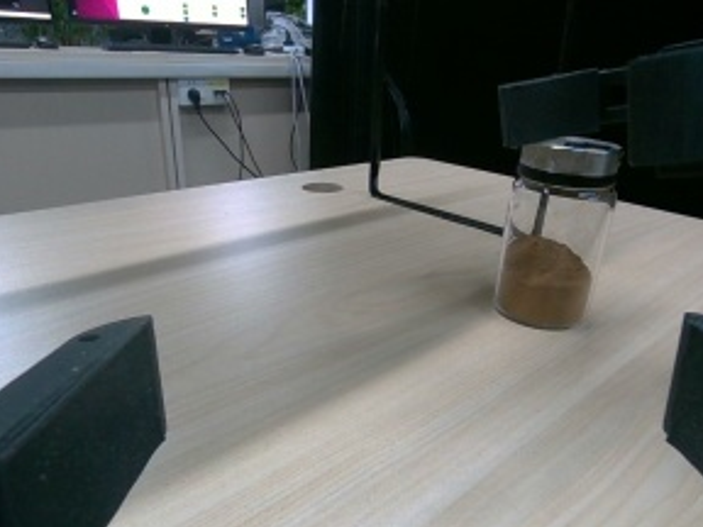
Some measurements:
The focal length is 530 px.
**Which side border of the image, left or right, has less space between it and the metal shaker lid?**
right

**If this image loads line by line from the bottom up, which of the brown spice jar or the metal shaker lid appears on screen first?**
the brown spice jar

